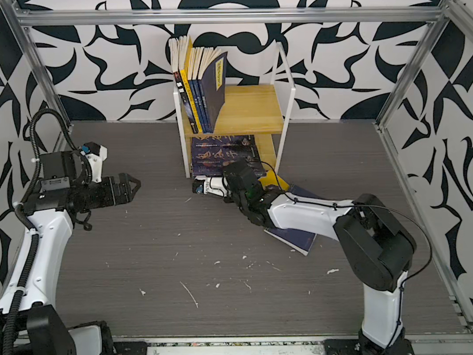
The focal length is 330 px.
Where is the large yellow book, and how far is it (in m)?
(184, 72), 0.778 m
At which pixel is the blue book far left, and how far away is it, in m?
(200, 66), 0.822 m
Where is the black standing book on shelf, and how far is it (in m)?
(176, 60), 0.792 m
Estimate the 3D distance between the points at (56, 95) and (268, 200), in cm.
87.3
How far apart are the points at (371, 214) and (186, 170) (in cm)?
59.1
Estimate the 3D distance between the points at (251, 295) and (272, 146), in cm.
48.3
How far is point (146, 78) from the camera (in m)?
1.15
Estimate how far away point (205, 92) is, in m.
0.83
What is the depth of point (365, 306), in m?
0.62
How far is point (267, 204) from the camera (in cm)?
69.6
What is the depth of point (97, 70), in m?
1.12
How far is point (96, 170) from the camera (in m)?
0.74
